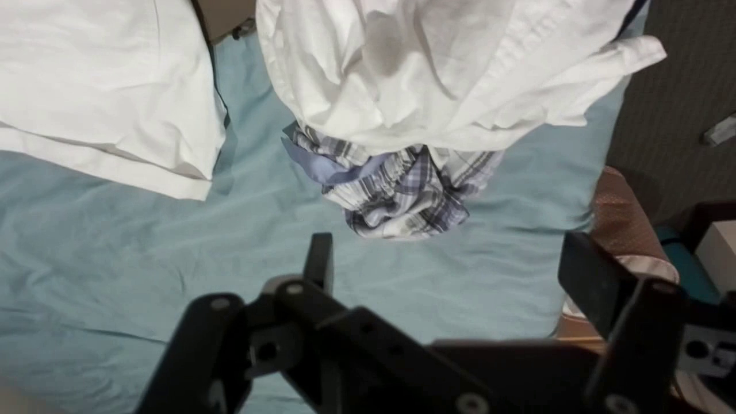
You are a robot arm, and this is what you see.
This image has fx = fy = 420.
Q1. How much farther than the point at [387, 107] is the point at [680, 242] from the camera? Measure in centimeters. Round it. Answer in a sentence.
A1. My estimate is 138cm.

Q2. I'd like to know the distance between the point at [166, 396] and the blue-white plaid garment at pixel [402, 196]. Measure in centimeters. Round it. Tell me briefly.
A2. Straight line: 38cm.

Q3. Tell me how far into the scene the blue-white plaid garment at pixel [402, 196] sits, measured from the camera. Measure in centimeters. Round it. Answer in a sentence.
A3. The depth is 45cm.

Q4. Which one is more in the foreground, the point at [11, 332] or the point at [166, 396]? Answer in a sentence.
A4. The point at [166, 396] sits closer.

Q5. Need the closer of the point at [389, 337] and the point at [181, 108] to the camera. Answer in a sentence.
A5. The point at [389, 337] is closer to the camera.

